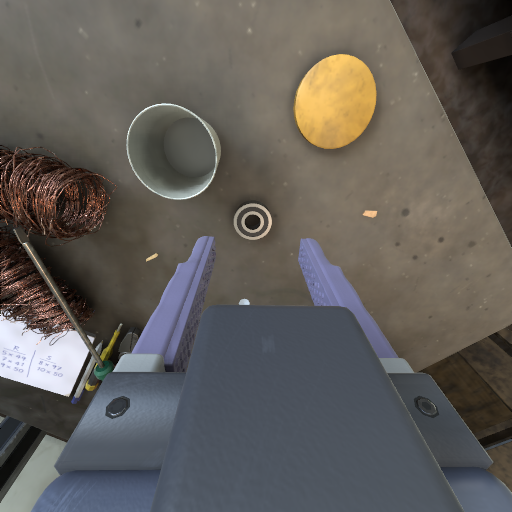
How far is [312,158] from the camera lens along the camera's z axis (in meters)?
0.212

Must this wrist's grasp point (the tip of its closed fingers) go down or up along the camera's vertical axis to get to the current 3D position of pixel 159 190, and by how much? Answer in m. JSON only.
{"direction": "up", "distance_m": 0.040}

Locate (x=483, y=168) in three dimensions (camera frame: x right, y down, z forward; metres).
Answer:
(0.872, -0.335, 0.945)

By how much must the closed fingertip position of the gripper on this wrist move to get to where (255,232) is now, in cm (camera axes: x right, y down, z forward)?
(-0.2, -1.7, 6.3)

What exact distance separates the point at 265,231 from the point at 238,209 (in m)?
0.032

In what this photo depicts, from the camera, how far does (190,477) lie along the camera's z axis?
0.025 meters

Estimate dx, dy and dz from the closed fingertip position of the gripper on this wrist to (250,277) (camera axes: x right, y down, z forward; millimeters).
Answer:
(-7, 28, 98)

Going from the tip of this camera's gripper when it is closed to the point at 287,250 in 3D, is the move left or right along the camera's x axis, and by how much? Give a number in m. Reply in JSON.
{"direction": "right", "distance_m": 0.031}

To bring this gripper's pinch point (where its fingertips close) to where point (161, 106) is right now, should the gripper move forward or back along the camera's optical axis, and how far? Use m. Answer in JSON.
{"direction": "back", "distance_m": 0.024}

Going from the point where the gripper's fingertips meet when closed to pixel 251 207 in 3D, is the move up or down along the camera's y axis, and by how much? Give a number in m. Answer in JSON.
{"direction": "up", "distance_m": 0.038}

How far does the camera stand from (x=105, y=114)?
0.194m

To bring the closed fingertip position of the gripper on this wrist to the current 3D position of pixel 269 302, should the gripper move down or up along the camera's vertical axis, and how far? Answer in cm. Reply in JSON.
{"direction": "down", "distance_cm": 5.8}

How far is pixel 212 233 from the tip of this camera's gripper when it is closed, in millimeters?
87

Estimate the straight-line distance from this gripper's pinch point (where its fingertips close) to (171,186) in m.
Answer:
0.081

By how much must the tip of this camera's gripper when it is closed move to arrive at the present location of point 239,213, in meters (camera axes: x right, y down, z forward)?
(-0.016, -0.033, 0.054)

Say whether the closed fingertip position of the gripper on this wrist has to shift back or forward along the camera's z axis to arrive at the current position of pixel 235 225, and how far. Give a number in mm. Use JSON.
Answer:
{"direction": "forward", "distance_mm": 58}

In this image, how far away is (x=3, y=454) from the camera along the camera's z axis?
0.688 m

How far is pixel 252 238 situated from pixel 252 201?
0.034 meters

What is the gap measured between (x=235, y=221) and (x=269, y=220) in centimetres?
3.1

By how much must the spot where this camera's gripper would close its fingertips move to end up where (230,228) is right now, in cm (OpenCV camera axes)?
(-2.6, -2.2, 7.1)
